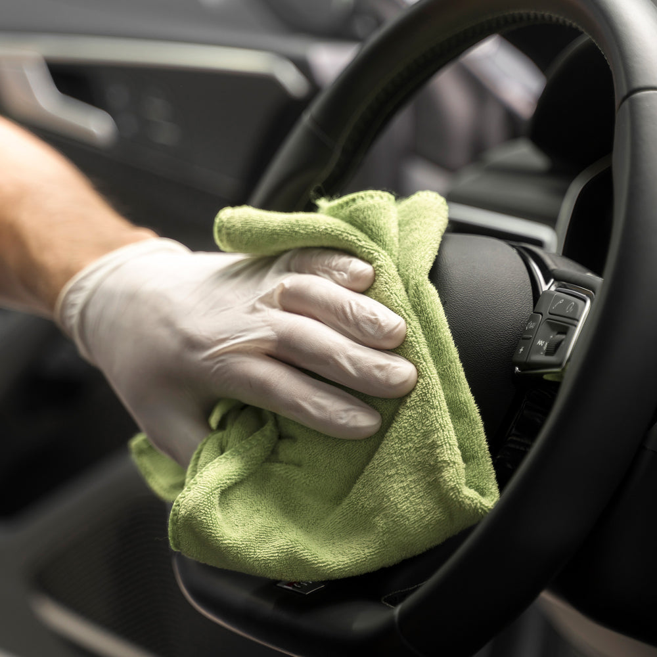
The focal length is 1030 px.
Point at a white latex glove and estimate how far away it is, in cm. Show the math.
Location: (234, 336)
Edge pixels: (56, 315), (413, 368)
Apparent size = sqrt((413 - 56)**2 + (368 - 315)**2) = 361 px
Real size ~ 19.8 cm
Depth = focal length * real size / apparent size = 1030 * 19.8 / 361 = 56.5 cm
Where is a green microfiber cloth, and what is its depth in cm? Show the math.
Location: (313, 472)
Edge pixels: (284, 577), (423, 194)
Apparent size = sqrt((423 - 284)**2 + (577 - 194)**2) = 407 px
Real size ~ 19.4 cm
Depth = focal length * real size / apparent size = 1030 * 19.4 / 407 = 49.1 cm
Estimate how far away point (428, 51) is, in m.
0.565
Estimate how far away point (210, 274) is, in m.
0.592
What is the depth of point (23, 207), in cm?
73.1
